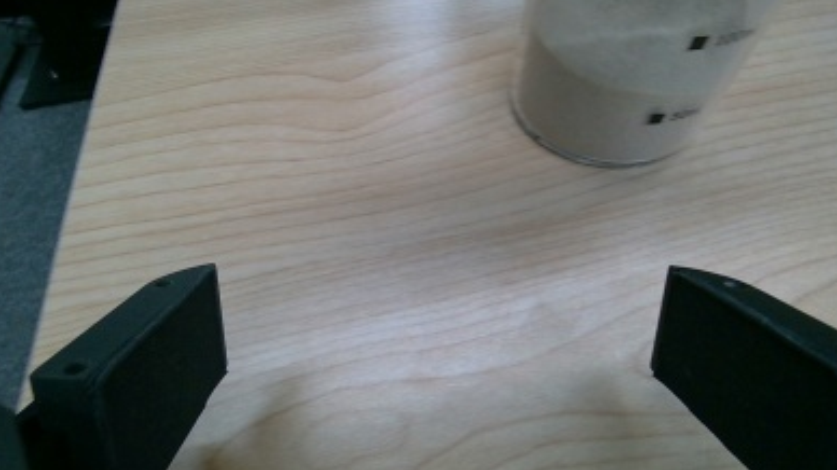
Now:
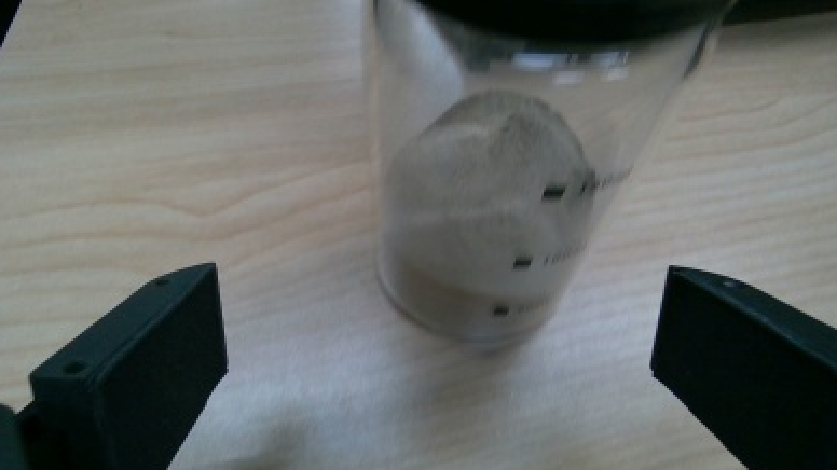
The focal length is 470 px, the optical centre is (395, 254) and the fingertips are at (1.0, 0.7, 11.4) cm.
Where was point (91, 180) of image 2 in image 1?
[234, 59]
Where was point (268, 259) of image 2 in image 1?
[409, 113]
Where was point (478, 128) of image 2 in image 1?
out of view
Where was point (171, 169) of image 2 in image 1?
[305, 47]
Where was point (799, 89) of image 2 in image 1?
out of view
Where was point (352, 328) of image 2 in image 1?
[497, 163]
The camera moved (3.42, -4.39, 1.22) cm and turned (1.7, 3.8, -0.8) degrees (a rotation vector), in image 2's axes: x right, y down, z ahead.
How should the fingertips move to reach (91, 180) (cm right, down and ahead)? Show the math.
In image 1: (234, 59)
Lens distortion: small
Without the rotation = (234, 59) rotated by (-1.7, -3.8, 0.8) degrees = (203, 68)
Parallax in x = 203 - 91 = 112 px
Pixels from centre = 203 - 395 = -192 px
Depth = (focal length * move right - pixels from centre * move ahead) / parallax = (470 * 3.42 - (-192) * 1.22) / 112 = (1607.4 - (-234.24)) / 112 = 1841.64 / 112 = 16.4 cm
Right of the camera = (x - centre x) * depth / focal length = (91 - 395) * 16.4 / 470 = -10.6 cm
Down from the camera = (y - centre y) * depth / focal length = (180 - 254) * 16.4 / 470 = -2.6 cm
From the fingertips = (right, down, depth) - fingertips = (-10.6, -2.6, 16.4) - (1.0, 0.7, 11.4) = (-11.6, -3.3, 5.0) cm
Between the fingers? no
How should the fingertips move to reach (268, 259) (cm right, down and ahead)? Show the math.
In image 1: (409, 113)
Lens distortion: small
Without the rotation = (409, 113) rotated by (-1.7, -3.8, 0.8) degrees = (380, 128)
Parallax in y = 128 - 259 = -131 px
Pixels from centre = 128 - 254 = -126 px
Depth = (focal length * move down - pixels from centre * move ahead) / parallax = (470 * (-4.39) - (-126) * 1.22) / (-131) = (-2063.3 - (-153.72)) / (-131) = -1909.58 / (-131) = 14.6 cm
Right of the camera = (x - centre x) * depth / focal length = (268 - 395) * 14.6 / 470 = -3.9 cm
Down from the camera = (y - centre y) * depth / focal length = (259 - 254) * 14.6 / 470 = 0.2 cm
From the fingertips = (right, down, depth) - fingertips = (-3.9, 0.2, 14.6) - (1.0, 0.7, 11.4) = (-4.9, -0.5, 3.2) cm
Between the fingers? no
